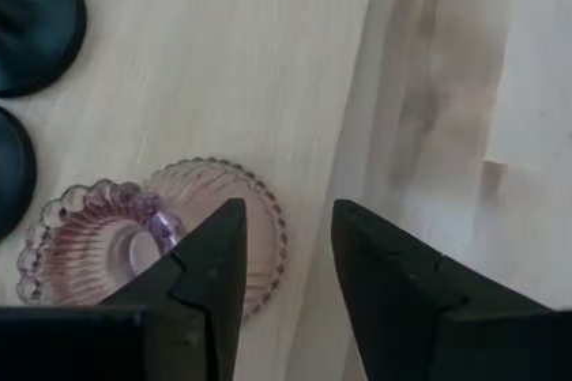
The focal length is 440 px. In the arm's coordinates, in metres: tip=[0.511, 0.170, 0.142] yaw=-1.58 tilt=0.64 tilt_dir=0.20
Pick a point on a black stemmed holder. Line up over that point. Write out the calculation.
Black stemmed holder: pixel (15, 19)
Where the gripper would land: (303, 236)
Offset right in the image ~ -0.121 m
Offset up in the image ~ 0.091 m
Image right, in the arm's axes = (cos(yaw), sin(yaw)) = (cos(-1.58), sin(-1.58)) = (-0.009, -1.000)
Image up, in the arm's axes = (-sin(yaw), cos(yaw)) = (1.000, -0.009)
Move = offset right * image right + offset up * image up = -0.121 * (-0.009, -1.000) + 0.091 * (1.000, -0.009) = (0.092, 0.120) m
Goal = tip + move = (0.511, 0.170) + (0.092, 0.120) = (0.603, 0.290) m
Length of the move = sqrt(0.092**2 + 0.120**2) = 0.151 m
Lined up to begin with (within 0.02 m)? 0.151 >= 0.02, so no
